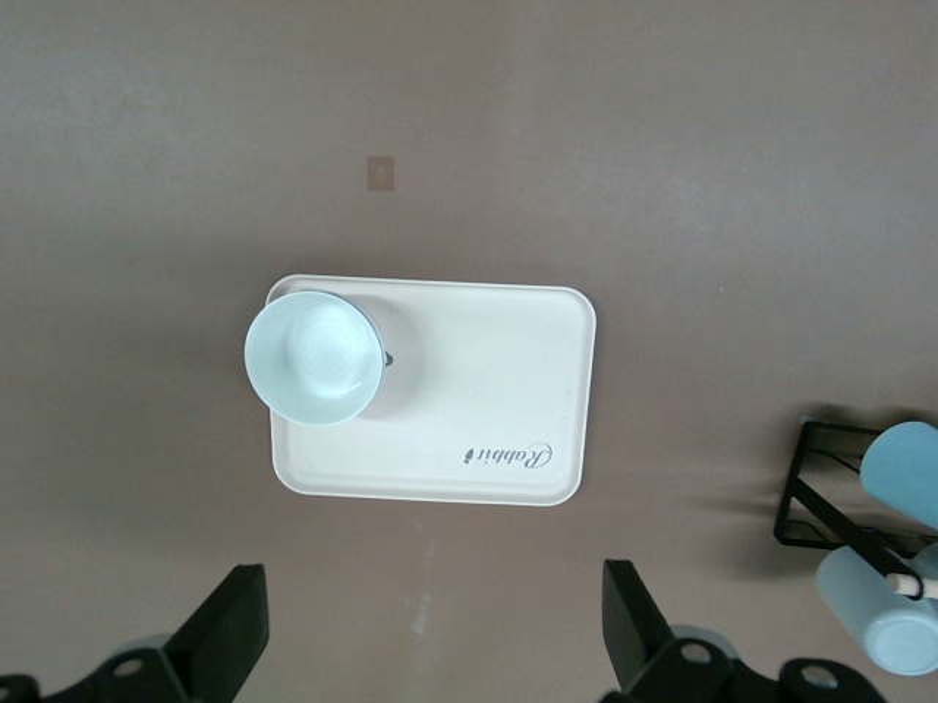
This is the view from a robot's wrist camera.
How far do I need to slide sideways to line up with the white tray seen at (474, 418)? A rough figure will do.
Right: 10 millimeters
How far forward along the gripper's pointing direction does the white tray sit relative to the gripper's fingertips? A rough figure will do.
395 millimeters
